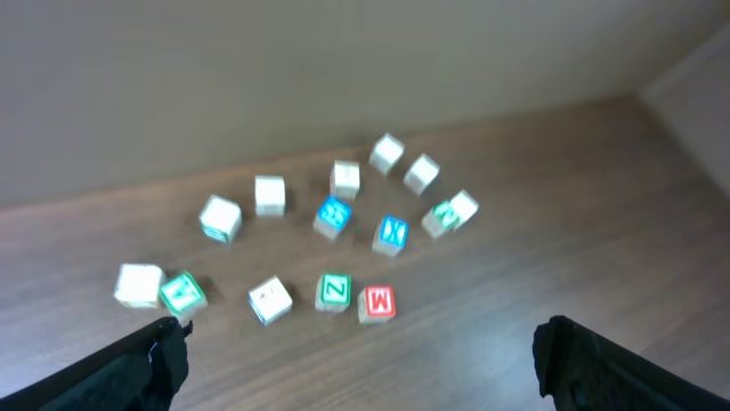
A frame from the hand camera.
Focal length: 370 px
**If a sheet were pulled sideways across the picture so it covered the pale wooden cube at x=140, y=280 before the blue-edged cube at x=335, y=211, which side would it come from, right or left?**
Left.

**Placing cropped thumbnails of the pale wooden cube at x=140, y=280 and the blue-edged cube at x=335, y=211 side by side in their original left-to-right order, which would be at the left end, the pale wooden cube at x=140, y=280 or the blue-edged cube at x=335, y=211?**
The pale wooden cube.

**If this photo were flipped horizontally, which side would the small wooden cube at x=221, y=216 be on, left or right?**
Right.

